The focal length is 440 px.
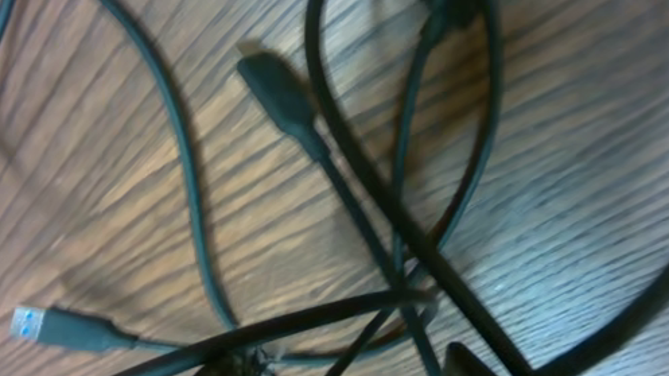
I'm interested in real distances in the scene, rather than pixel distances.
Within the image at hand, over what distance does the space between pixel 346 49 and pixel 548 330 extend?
111 mm

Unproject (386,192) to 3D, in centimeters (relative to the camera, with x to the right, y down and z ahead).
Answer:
(1.6, 0.1, 13.0)

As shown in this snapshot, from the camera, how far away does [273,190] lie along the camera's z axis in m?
0.148

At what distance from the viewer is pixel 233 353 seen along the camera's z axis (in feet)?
0.280

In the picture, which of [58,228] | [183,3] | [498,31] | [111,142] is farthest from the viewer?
[58,228]

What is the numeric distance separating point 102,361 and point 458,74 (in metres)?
0.210

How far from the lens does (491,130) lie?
0.389 feet

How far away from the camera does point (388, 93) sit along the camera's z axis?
0.408ft

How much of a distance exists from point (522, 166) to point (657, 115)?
3.5 centimetres

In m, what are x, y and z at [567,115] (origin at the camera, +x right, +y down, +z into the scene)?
(0.062, -0.019, 0.113)

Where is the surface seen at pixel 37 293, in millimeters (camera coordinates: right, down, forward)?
(-137, 49, 206)

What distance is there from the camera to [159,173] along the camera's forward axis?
6.23 inches

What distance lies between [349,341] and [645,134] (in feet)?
0.391

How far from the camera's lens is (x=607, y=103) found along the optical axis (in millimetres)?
109

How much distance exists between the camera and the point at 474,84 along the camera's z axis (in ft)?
0.383

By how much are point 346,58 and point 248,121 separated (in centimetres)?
3.8

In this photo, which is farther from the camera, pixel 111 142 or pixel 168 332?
pixel 168 332

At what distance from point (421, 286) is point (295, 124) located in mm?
67

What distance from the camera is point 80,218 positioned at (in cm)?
17.9

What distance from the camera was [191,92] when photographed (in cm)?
14.2

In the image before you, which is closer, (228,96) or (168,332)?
(228,96)

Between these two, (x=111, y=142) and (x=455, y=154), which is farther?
(x=111, y=142)

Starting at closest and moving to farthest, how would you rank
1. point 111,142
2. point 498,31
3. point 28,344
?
1. point 498,31
2. point 111,142
3. point 28,344
